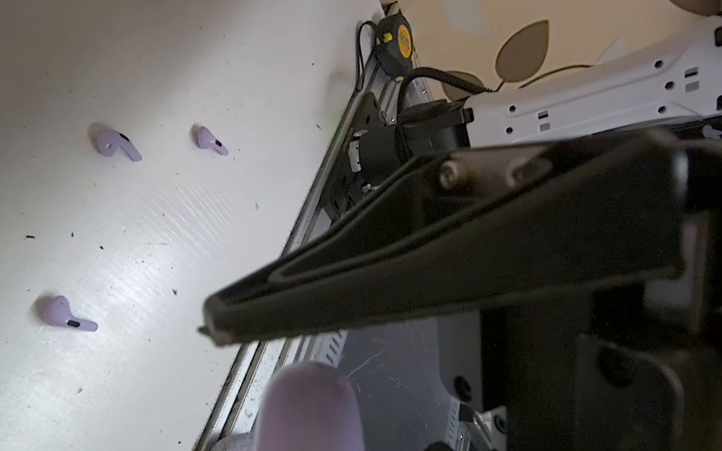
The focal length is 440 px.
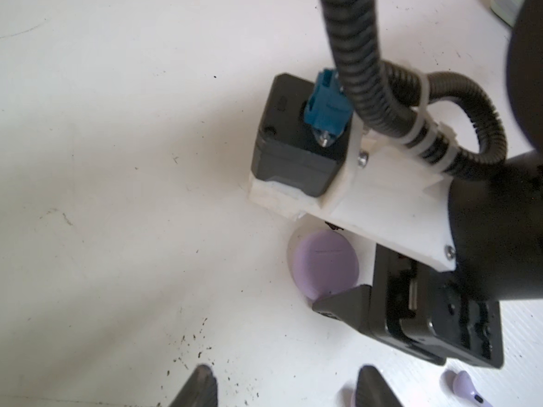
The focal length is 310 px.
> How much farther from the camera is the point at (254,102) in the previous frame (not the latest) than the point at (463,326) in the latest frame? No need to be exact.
0.28m
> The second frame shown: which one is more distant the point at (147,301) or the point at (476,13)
the point at (476,13)
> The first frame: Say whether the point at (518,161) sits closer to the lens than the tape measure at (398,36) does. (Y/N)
Y
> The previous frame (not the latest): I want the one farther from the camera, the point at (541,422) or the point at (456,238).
the point at (541,422)
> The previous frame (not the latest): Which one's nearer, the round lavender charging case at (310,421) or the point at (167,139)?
the round lavender charging case at (310,421)
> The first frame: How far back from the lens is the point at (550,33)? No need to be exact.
0.73m
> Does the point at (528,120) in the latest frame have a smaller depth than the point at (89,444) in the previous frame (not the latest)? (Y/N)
Y
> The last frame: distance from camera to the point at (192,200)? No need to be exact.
0.23m
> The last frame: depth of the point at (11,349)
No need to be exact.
0.18m
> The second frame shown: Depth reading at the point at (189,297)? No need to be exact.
0.21m
